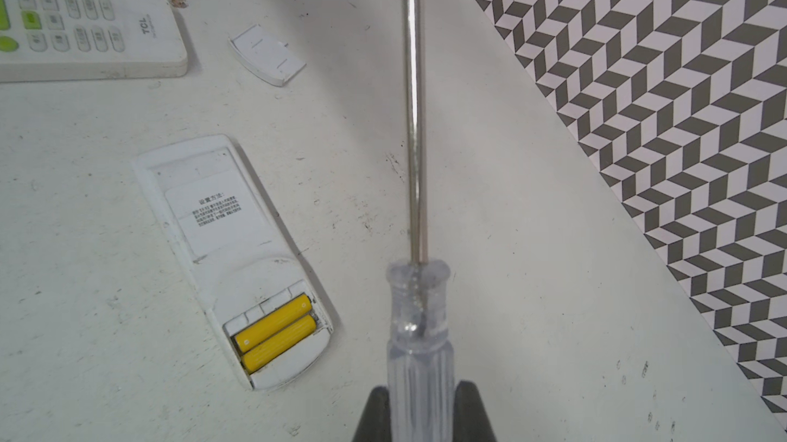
I'd like to know the width of the battery cover located at (x=267, y=52). (in mm) Answer: roughly 52 mm
Which is at a greater distance from the camera, the face-up remote located at (x=23, y=31) or the worktop located at (x=23, y=283)? Answer: That's the face-up remote.
How far off is the battery cover located at (x=267, y=52) from whoever took this picture (mm)? Answer: Somewhere near 296 mm.
What's the z-distance of the open remote located at (x=215, y=210) from the camera (mm)? Answer: 216 mm, roughly.
